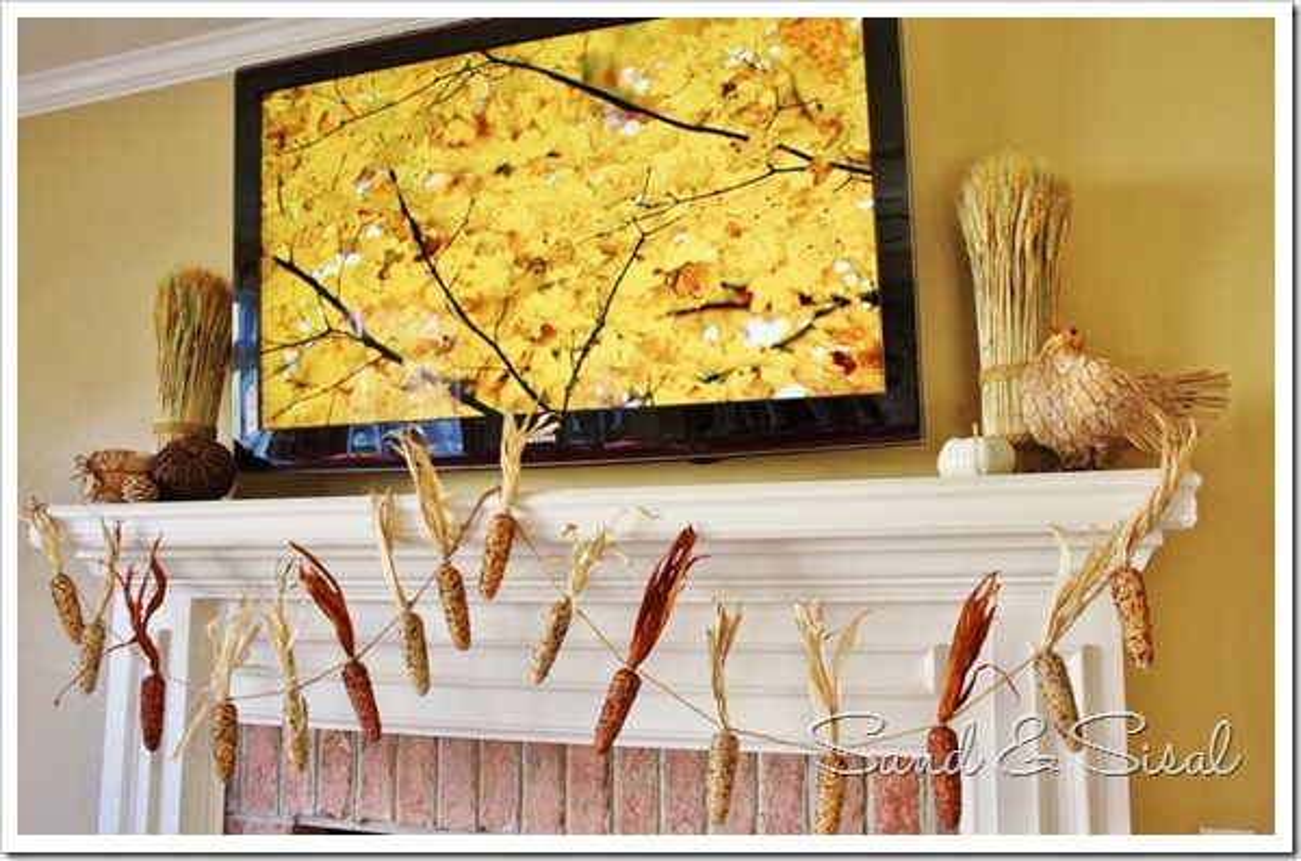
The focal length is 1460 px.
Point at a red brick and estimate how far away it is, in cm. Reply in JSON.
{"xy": [543, 790], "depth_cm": 222.8}
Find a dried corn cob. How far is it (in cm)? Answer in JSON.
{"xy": [959, 697], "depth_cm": 187.5}
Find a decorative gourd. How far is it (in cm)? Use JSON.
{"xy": [976, 456], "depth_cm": 194.3}
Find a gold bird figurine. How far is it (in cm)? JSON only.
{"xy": [1109, 402], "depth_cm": 184.6}
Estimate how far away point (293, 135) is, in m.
2.41
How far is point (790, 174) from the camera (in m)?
2.10
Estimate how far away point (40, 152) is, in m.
2.86
